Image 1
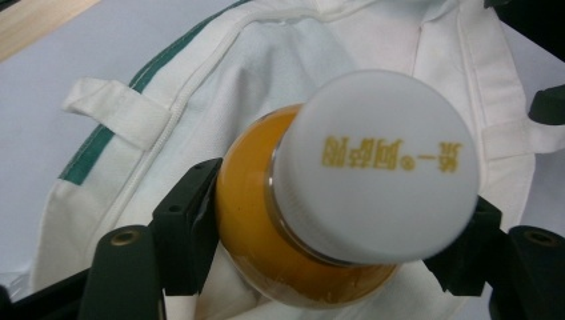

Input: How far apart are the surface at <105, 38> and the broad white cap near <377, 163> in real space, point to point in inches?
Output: 11.7
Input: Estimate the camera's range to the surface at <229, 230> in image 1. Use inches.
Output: 3.1
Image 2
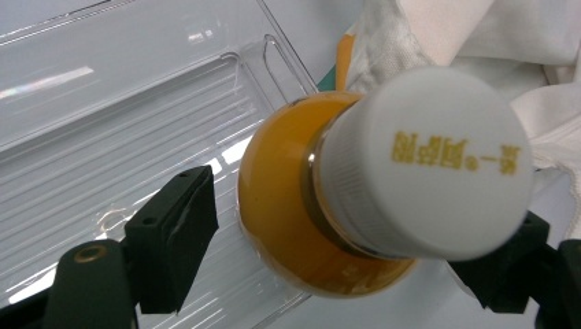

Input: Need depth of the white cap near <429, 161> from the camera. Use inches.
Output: 2.2
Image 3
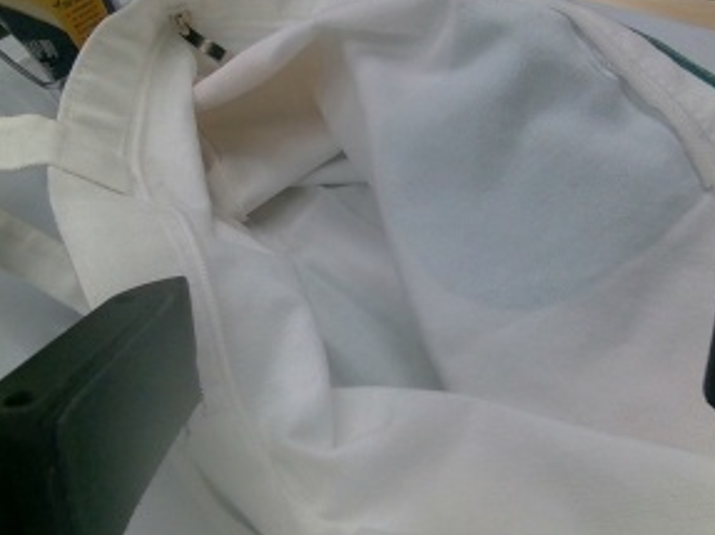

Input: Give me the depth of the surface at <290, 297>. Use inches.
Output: 6.9
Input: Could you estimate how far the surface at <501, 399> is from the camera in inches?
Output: 6.5
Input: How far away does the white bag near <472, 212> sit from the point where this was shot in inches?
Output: 7.0
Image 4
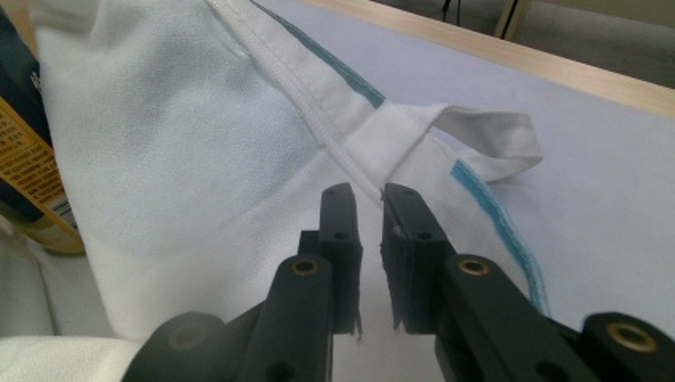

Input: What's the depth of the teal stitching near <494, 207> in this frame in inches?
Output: 3.5
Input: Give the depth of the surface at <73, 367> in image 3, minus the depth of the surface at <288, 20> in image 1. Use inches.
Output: -4.6
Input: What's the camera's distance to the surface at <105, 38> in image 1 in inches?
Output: 10.2
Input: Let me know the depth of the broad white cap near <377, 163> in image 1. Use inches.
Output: 1.9
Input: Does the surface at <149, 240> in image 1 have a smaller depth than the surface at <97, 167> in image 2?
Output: Yes.
